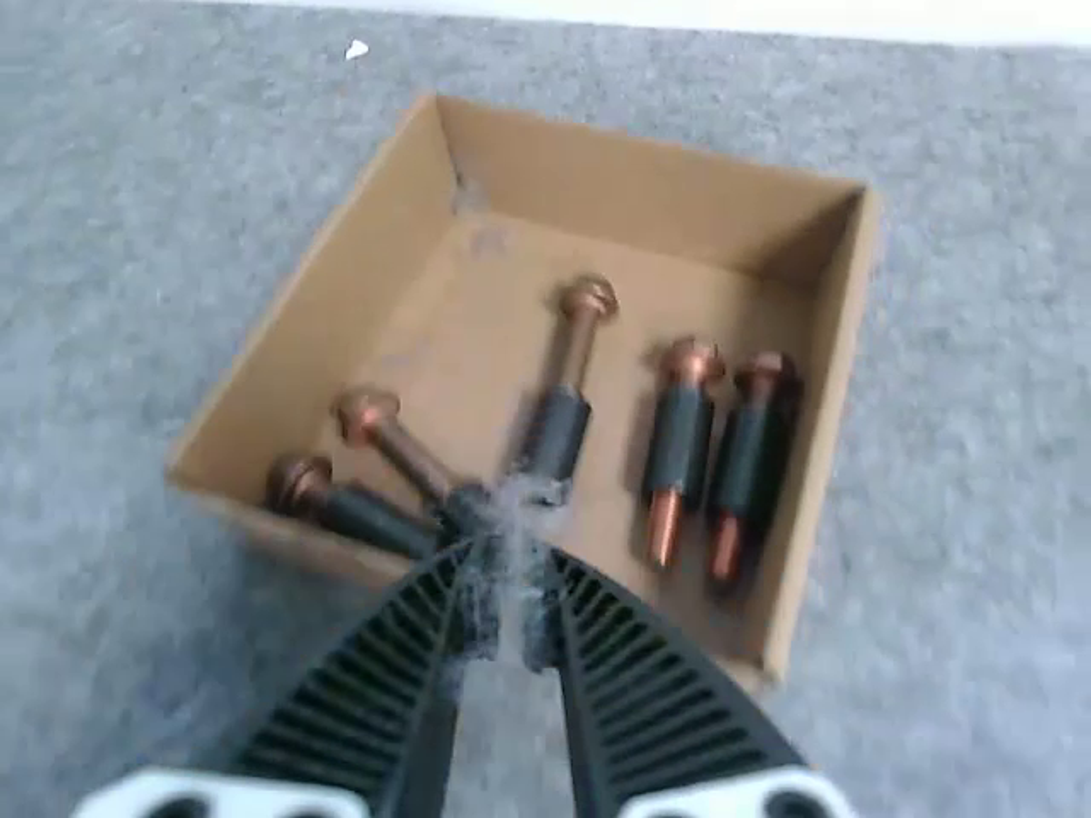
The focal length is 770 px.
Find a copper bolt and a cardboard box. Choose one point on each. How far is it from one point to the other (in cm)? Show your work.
Copper bolt: pixel (588, 299), depth ≈ 26.3 cm
Cardboard box: pixel (421, 288), depth ≈ 27.8 cm
Gap in the image plane ≈ 6.0 cm
Depth gap = 27.8 - 26.3 = 1.5 cm
Distance = √(gap in the image plane² + depth gap²) = √(6.0² + 1.5²) = 6.2 cm
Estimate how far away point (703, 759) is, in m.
0.082
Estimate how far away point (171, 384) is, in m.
0.264
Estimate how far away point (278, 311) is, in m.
0.213
